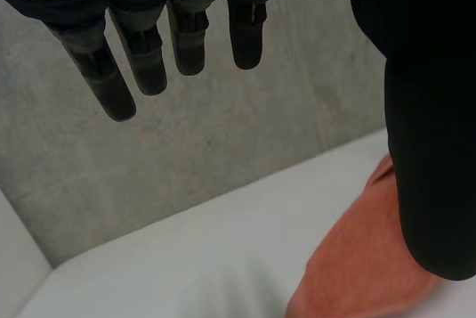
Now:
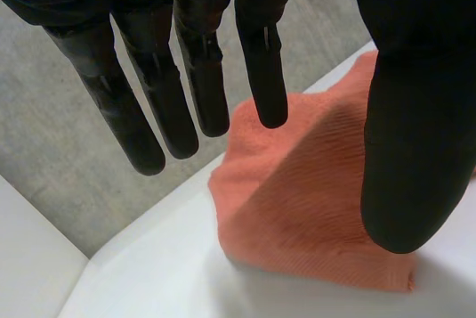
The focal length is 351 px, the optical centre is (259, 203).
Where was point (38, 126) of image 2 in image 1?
[40, 138]
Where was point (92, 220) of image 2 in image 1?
[65, 233]
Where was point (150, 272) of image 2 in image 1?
[102, 317]
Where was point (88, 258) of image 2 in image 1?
[53, 268]
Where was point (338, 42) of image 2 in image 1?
[332, 132]
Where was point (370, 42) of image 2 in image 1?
[360, 139]
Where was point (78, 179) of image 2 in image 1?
[63, 194]
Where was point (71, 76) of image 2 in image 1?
[83, 103]
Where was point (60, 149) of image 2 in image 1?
[54, 163]
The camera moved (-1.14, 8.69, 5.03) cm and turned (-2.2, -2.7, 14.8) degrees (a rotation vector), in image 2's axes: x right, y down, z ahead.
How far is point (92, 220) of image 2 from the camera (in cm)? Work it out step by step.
Match in image 1: (65, 233)
Lens distortion: small
With the camera's turn undone = (65, 233) rotated by (2.2, 2.7, -14.8) degrees = (99, 264)
Parallax in y = 264 - 220 = 44 px
Pixels from centre = 264 - 203 = 61 px
Depth = (focal length * move down - pixels from centre * move ahead) / parallax = (351 * 8.69 - 61 * 5.03) / 44 = (3050.19 - 306.83) / 44 = 2743.36 / 44 = 62.3 cm
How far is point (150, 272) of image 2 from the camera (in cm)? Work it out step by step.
Match in image 1: (102, 317)
Lens distortion: small
With the camera's turn undone = (102, 317) rotated by (2.2, 2.7, -14.8) degrees = (155, 334)
Parallax in y = 334 - 272 = 62 px
Pixels from centre = 334 - 203 = 131 px
Depth = (focal length * move down - pixels from centre * move ahead) / parallax = (351 * 8.69 - 131 * 5.03) / 62 = (3050.19 - 658.93) / 62 = 2391.26 / 62 = 38.6 cm
